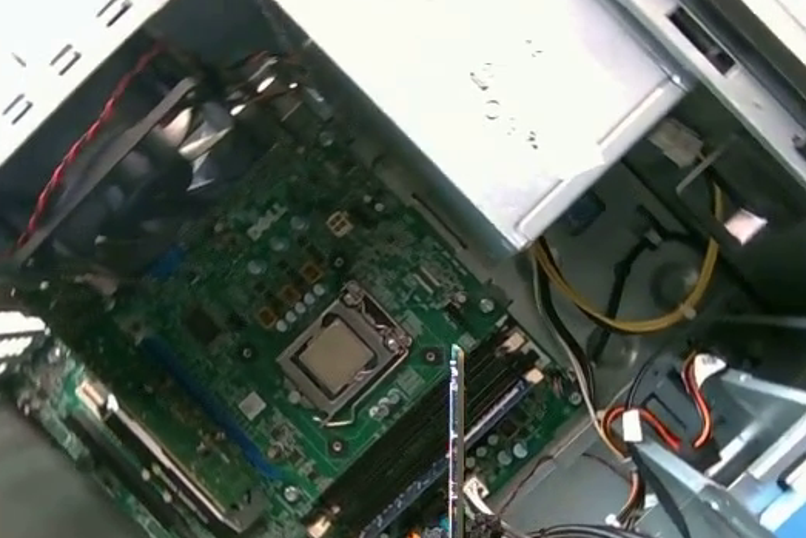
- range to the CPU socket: 0.344 m
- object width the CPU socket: 0.066 m
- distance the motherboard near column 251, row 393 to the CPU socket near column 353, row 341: 0.068 m
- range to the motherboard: 0.354 m
